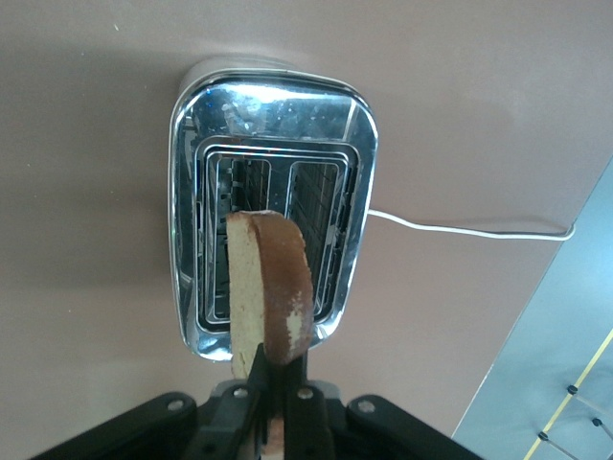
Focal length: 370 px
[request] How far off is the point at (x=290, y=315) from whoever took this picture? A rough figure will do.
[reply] 5 in
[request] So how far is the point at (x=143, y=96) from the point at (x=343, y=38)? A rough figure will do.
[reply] 9 in
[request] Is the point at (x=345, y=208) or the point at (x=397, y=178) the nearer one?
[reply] The point at (x=345, y=208)
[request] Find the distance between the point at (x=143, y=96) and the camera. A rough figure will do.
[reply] 15 in
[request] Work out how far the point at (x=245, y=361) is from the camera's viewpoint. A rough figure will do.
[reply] 7 in
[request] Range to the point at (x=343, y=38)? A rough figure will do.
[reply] 16 in
